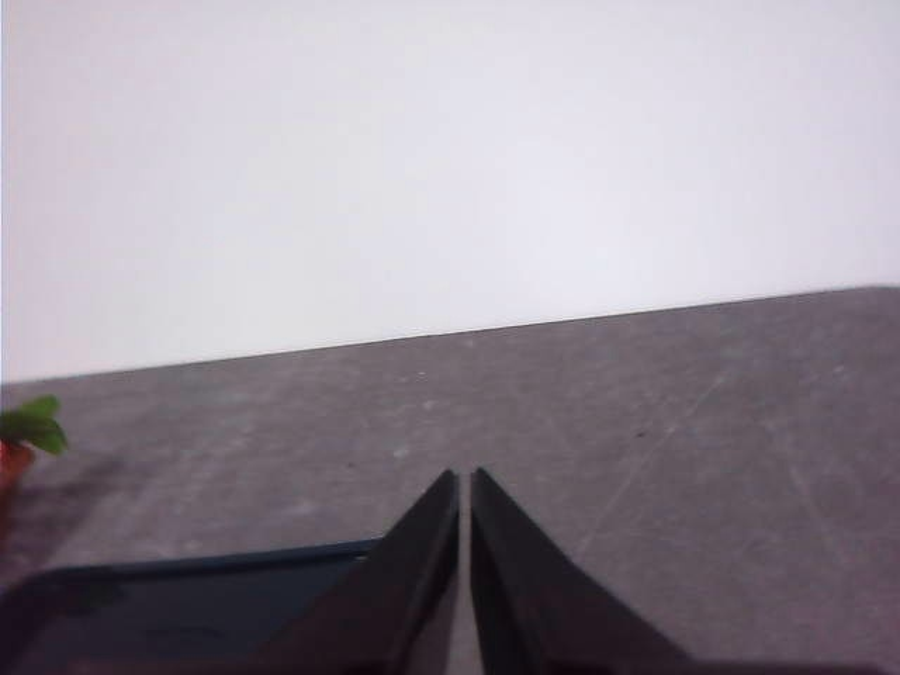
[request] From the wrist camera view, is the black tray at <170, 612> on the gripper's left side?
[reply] Yes.
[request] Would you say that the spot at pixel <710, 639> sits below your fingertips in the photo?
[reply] Yes.
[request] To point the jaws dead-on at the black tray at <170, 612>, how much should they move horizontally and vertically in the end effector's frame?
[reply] Left 15.9cm, then down 19.5cm.
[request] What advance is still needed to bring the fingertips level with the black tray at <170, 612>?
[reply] 16.6cm.
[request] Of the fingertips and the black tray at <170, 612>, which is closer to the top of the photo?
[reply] The fingertips.
